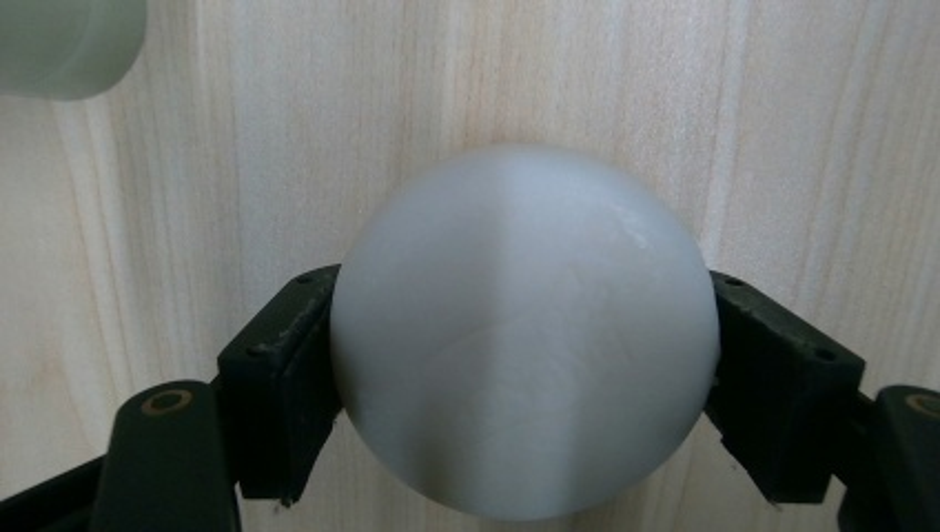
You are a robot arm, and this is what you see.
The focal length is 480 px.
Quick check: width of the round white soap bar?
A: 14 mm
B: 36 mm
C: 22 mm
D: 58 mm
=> D: 58 mm
